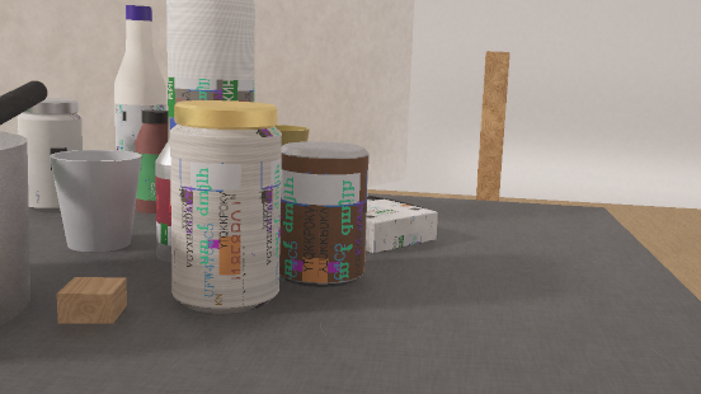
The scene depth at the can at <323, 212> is 22.5 in.
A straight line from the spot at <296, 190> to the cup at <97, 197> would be 7.8 in long.
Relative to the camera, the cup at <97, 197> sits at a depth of 25.8 in.
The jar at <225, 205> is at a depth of 19.8 in.
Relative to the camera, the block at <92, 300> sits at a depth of 19.5 in.
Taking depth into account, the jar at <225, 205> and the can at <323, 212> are 3.7 in apart.
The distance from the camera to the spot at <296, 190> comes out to 22.6 in.
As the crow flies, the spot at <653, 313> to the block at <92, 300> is 16.1 in.
